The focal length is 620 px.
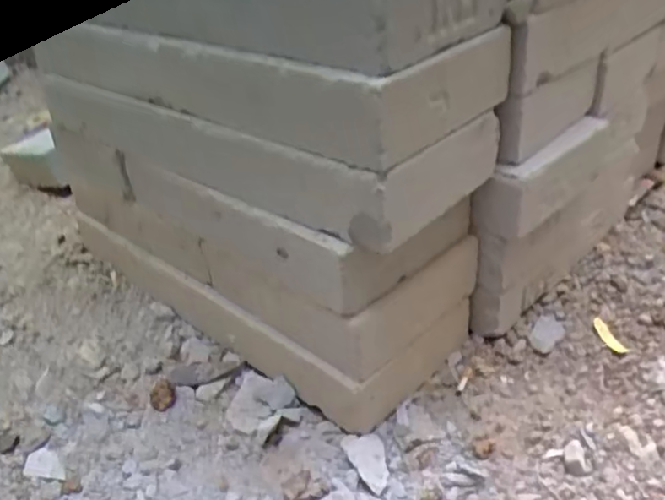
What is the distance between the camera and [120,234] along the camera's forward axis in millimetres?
839

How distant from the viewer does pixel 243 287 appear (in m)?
0.683

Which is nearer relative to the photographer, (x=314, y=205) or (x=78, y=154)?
(x=314, y=205)

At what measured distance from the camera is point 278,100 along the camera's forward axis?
51.8 centimetres

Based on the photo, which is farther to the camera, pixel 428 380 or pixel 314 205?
pixel 428 380

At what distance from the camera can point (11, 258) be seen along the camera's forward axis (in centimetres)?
92.8

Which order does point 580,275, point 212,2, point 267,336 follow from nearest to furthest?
point 212,2 → point 267,336 → point 580,275

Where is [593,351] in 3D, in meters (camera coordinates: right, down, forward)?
(0.312, 0.121, 0.738)

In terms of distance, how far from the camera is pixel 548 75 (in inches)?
23.56

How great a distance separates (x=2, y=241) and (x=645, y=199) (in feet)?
3.278

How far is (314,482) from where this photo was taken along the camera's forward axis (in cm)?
59.9

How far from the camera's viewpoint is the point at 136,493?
0.605 metres

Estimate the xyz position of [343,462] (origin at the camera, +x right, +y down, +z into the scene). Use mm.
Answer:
(11, 211, 616)

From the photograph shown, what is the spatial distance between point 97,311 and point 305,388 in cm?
34.0

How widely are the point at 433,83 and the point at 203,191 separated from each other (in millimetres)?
276

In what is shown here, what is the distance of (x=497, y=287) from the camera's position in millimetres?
699

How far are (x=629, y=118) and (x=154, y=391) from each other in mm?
678

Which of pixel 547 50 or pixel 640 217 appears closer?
pixel 547 50

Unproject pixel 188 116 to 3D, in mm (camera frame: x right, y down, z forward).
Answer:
(-144, -134, 617)

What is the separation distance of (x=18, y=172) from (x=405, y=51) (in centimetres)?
87.3

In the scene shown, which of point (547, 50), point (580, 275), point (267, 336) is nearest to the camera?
point (547, 50)

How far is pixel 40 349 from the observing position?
30.26 inches

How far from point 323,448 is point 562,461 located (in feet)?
0.770
